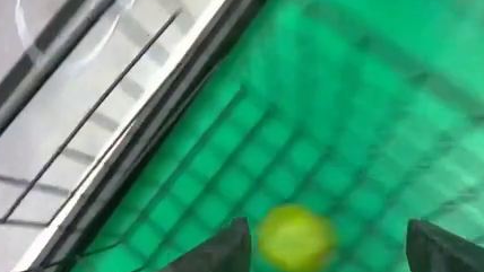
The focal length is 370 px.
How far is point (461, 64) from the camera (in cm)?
26.4
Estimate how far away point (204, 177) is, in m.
0.275
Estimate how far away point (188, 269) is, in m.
0.073
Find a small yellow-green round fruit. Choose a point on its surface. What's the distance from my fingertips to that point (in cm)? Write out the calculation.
Where the fingertips would meet: pixel (331, 234), depth: about 11.0 cm
Small yellow-green round fruit: pixel (294, 240), depth: about 21.0 cm
Forward = object depth - fingertip depth = 21.0 - 11.0 = 10.0 cm
Right of the fingertips: about -1.2 cm
Down from the fingertips: about 2.1 cm
Total distance = sqrt(forward^2 + right^2 + down^2) = sqrt(10.0^2 + (-1.2)^2 + 2.1^2) = 10.3 cm
